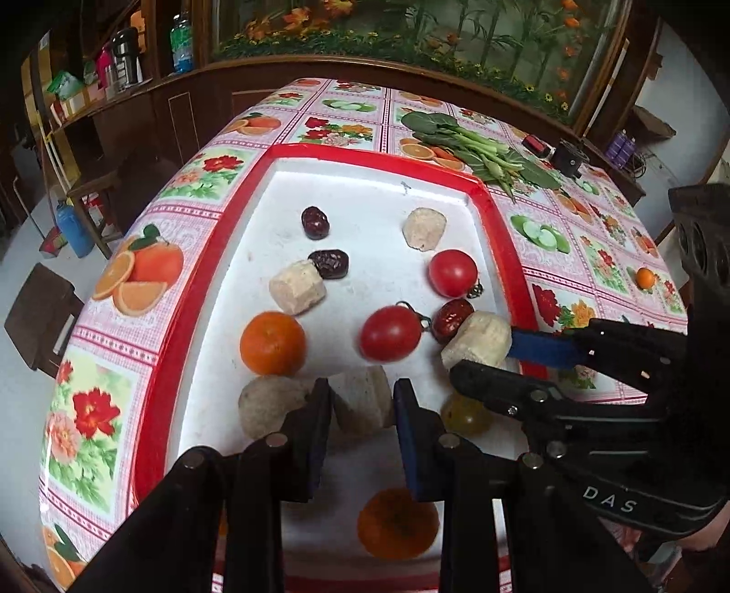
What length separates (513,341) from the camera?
141 mm

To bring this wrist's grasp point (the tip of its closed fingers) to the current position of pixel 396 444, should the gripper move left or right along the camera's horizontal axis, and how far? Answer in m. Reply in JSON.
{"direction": "right", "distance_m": 0.018}

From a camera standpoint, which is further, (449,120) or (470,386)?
(449,120)

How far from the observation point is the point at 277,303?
157 mm

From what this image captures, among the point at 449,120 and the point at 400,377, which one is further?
the point at 449,120

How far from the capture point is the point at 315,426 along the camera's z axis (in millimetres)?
87

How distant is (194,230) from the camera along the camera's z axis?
7.12 inches

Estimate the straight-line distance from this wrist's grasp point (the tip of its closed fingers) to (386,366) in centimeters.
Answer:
2.7

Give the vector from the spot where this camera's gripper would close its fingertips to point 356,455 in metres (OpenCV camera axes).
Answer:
(-0.002, 0.035, -0.004)

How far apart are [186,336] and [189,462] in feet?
0.286

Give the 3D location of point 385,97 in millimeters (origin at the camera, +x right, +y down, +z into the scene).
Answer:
(43, -385, 388)

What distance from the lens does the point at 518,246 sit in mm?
231

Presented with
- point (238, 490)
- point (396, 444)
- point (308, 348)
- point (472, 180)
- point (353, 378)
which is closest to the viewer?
point (238, 490)

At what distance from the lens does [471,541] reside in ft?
0.136

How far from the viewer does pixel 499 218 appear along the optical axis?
0.659 feet

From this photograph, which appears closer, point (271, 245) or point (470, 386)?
point (470, 386)

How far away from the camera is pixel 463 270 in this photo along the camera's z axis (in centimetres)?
16.5

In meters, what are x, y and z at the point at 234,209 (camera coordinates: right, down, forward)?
(-0.089, -0.074, 0.173)

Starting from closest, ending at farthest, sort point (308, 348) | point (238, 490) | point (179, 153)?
point (238, 490) < point (308, 348) < point (179, 153)

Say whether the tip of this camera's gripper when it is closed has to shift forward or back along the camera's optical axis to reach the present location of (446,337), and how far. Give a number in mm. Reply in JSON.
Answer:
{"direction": "forward", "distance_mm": 26}

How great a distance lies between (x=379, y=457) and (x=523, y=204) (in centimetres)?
31.3

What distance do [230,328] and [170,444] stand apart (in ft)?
0.248

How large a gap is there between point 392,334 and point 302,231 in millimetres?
109

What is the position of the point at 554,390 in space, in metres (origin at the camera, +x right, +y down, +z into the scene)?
(0.076, 0.030, 0.089)

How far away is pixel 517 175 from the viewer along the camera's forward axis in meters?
0.321

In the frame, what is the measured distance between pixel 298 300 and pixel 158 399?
0.297ft

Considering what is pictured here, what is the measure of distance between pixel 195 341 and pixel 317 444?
0.100 meters
